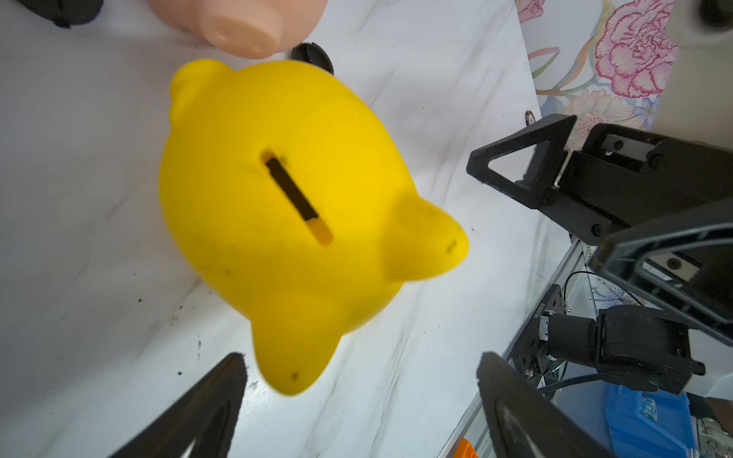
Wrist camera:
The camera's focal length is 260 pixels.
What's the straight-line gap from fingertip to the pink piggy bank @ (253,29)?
The pink piggy bank @ (253,29) lies roughly 14.9 cm from the fingertips.
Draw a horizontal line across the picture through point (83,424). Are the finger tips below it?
No.
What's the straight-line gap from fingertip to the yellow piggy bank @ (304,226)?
The yellow piggy bank @ (304,226) lies roughly 5.4 cm from the fingertips.
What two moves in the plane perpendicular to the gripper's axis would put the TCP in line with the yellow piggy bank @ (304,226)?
The in-plane displacement from the gripper axis to the yellow piggy bank @ (304,226) amounts to 2.0 cm left and 4.9 cm up.
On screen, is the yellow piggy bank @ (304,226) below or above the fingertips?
The yellow piggy bank @ (304,226) appears above the fingertips in the image.
